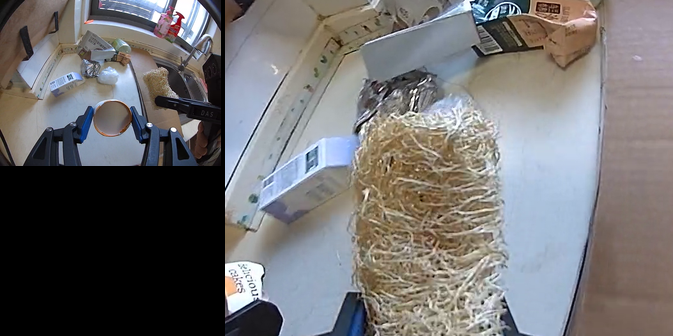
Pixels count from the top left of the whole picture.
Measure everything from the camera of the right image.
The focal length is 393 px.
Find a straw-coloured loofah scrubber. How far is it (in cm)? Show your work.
Pixel: (429, 247)
Edge pixels: (353, 256), (505, 247)
Apparent size = sqrt((505 - 353)^2 + (256 - 247)^2) = 152 px
Real size ≈ 4.1 cm
Distance = focal length * real size / apparent size = 393 * 4.1 / 152 = 10.6 cm
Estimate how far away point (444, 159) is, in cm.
10.1
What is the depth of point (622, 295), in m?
0.182
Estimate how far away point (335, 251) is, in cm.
31.8
